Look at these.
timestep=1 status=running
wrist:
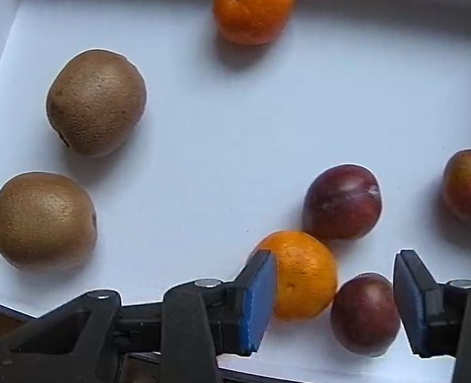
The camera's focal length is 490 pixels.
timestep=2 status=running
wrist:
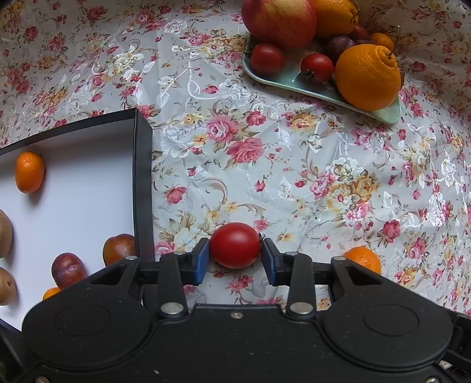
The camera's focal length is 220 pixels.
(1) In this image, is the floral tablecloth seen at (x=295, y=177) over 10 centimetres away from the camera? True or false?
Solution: True.
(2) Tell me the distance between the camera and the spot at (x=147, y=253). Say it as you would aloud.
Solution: Fourteen centimetres.
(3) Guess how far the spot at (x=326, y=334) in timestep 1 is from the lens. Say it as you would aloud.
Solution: Twenty-three centimetres.
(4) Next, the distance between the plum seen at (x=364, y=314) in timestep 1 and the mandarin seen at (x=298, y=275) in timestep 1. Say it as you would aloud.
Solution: Three centimetres.
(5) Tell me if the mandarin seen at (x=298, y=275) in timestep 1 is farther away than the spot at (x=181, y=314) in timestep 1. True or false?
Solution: True.
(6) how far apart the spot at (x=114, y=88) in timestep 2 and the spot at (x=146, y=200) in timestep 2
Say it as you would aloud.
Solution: Fourteen centimetres.
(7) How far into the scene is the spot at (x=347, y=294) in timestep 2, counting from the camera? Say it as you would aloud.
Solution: Six centimetres.
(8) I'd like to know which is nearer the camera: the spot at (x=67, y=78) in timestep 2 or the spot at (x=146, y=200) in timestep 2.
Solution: The spot at (x=146, y=200) in timestep 2.
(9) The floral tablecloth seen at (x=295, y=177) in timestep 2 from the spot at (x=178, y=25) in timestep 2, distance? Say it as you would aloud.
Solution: Twenty-three centimetres.
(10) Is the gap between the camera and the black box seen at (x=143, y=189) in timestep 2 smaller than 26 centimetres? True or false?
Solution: True.
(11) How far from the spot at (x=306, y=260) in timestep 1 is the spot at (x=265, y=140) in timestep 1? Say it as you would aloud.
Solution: Seven centimetres.
